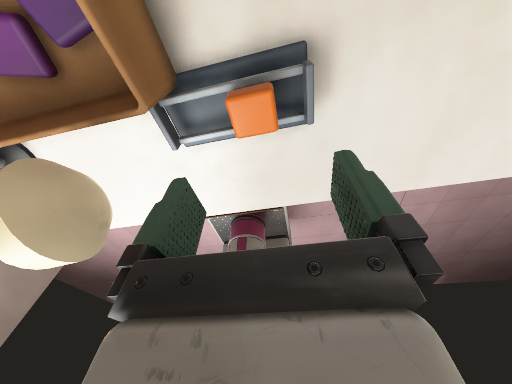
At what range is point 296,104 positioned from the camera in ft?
0.935

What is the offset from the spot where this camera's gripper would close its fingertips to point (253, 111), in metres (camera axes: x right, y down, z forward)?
(-0.006, -0.095, 0.100)

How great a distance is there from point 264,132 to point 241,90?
58 mm

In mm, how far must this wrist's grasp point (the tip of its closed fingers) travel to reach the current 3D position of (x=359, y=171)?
61

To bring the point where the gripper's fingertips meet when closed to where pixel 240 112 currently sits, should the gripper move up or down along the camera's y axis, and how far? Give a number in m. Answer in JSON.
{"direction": "up", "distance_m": 0.094}

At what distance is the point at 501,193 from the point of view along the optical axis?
139.4 centimetres

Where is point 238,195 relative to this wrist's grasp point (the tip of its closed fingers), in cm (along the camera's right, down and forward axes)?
(-4.4, 1.2, 30.4)

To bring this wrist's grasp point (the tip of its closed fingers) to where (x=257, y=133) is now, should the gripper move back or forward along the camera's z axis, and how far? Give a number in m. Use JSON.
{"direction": "forward", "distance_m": 0.120}

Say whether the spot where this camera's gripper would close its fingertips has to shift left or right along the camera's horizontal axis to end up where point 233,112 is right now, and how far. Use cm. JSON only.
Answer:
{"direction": "left", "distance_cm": 3.1}

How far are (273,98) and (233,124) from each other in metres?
0.059

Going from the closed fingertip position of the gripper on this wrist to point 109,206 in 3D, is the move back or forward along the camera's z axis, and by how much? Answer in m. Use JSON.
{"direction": "forward", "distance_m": 0.063}

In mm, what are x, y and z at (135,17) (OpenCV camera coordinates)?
(-125, -181, 195)

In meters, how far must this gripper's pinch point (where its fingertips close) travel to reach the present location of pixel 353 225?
0.062

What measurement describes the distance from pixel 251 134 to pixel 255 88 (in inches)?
2.14

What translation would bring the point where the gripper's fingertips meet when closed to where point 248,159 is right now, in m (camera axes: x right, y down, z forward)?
(-0.018, -0.059, 0.235)

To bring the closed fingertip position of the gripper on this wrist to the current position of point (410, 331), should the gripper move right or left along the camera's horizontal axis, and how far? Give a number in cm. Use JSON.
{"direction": "right", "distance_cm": 3.2}

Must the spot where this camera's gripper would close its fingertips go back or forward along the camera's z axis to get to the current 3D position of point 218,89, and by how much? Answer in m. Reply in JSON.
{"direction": "forward", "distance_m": 0.117}

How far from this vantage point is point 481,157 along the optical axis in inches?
13.99

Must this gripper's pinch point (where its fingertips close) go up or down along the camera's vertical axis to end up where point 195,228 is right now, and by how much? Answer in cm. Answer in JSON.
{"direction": "down", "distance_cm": 2.9}

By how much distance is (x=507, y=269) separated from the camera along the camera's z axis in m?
2.236
